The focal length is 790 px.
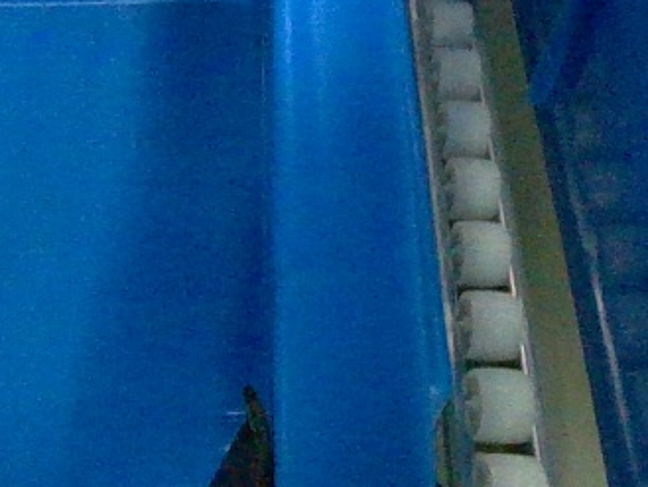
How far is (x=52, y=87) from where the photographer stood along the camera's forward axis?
0.944 feet

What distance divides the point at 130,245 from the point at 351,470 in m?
0.20

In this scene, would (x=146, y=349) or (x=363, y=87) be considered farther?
(x=146, y=349)

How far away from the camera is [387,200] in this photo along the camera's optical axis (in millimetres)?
89

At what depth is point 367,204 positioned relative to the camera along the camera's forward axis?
0.09 m

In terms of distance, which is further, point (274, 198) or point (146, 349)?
point (146, 349)

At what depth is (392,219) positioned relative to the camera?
88 mm

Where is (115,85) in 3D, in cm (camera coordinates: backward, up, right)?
(-29.0, 5.9, -7.8)

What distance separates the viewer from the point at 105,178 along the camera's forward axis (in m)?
0.27

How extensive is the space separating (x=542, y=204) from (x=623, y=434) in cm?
11.5

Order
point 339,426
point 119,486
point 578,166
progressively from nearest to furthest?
1. point 339,426
2. point 119,486
3. point 578,166

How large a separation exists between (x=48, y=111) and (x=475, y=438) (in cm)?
20.8

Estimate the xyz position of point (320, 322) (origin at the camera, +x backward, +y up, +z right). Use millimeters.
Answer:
(-82, -8, -1)

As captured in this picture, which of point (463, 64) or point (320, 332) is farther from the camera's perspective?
point (463, 64)

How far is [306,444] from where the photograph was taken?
7.7 centimetres

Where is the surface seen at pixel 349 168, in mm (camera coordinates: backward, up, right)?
(-90, 9, 3)

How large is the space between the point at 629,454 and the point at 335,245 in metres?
0.26

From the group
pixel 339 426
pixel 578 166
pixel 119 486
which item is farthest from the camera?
pixel 578 166

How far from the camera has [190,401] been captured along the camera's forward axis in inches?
9.70

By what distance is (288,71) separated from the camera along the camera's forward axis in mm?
98

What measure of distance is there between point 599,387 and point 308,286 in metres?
0.28

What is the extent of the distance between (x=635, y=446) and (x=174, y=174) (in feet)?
0.65

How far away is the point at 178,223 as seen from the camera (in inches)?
10.68
